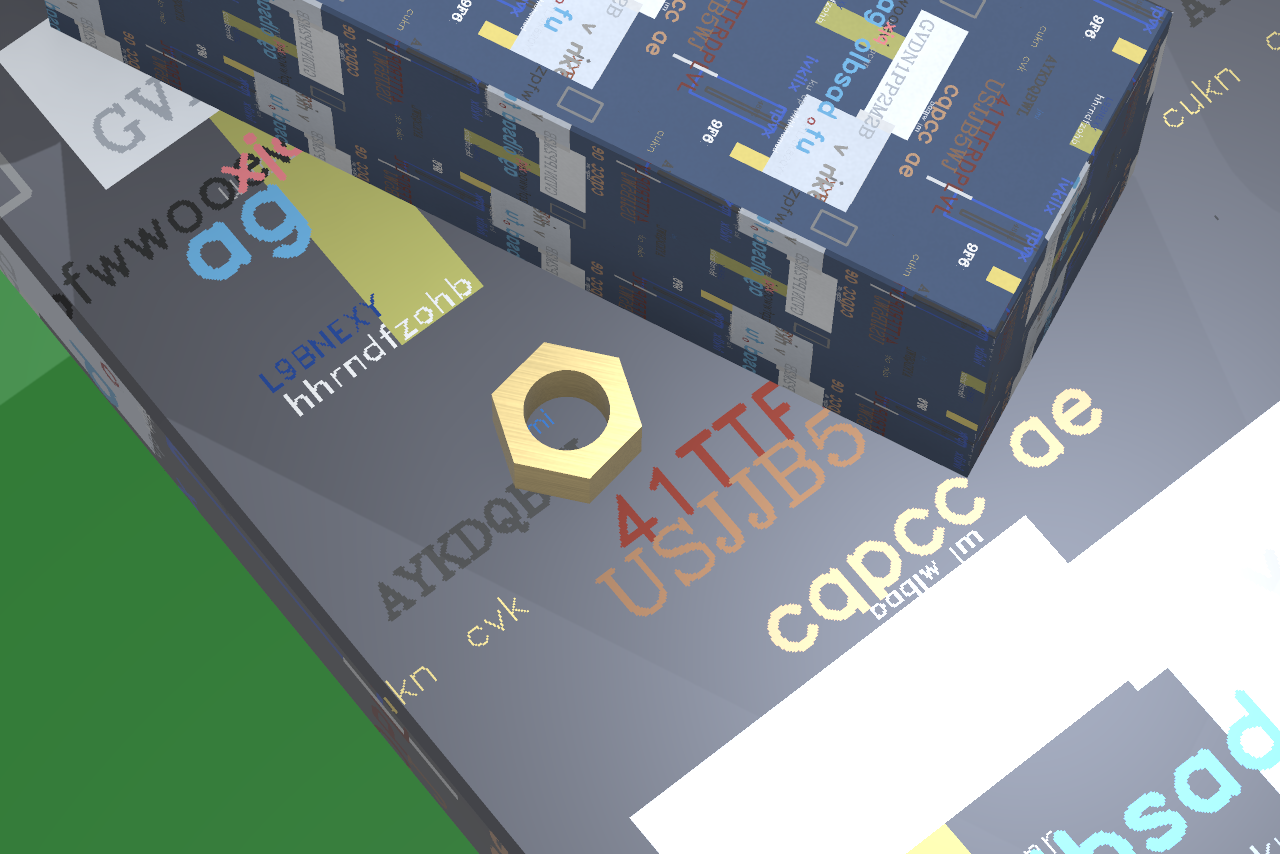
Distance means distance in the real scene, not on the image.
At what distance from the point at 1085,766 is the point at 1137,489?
5.8 centimetres

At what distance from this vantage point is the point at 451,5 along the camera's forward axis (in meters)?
0.90

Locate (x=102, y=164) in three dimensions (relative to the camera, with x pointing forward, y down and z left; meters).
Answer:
(0.967, -0.052, 0.107)

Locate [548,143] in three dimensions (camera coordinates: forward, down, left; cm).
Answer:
(90.3, -5.3, 1.7)

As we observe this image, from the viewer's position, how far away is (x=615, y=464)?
3.073 ft

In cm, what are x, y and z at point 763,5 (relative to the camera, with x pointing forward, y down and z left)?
(90.2, -7.8, -2.3)

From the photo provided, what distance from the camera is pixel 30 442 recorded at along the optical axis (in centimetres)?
173.6

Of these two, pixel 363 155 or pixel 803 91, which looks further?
pixel 363 155

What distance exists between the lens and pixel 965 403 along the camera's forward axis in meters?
0.91

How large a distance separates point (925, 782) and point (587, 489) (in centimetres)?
8.6

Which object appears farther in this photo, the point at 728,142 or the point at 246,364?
the point at 246,364

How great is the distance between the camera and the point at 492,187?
935 millimetres

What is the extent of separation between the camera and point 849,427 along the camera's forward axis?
0.95 m

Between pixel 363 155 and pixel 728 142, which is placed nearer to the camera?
pixel 728 142

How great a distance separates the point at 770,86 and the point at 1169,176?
0.361 ft

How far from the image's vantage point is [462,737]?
0.92 meters

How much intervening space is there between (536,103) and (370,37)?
0.112 feet

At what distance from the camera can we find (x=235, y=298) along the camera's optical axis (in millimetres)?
957

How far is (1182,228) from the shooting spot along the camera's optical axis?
96.5 centimetres

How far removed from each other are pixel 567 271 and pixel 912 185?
0.09 meters

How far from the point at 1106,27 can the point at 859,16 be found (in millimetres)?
46
